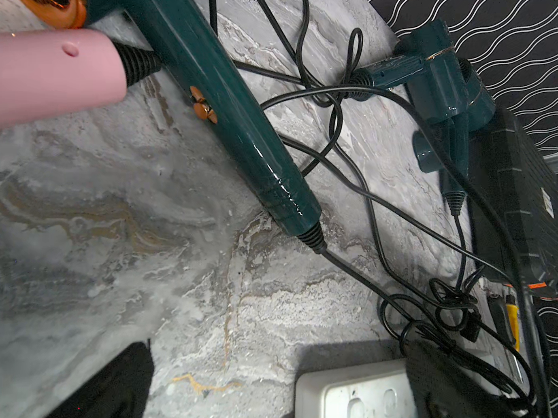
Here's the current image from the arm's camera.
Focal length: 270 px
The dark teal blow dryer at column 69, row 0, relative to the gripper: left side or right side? Left.
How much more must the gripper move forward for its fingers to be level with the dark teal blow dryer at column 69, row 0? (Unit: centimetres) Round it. 9 cm.
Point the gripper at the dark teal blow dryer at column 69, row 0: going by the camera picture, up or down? Up.
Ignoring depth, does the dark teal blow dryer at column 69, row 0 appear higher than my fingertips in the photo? Yes.
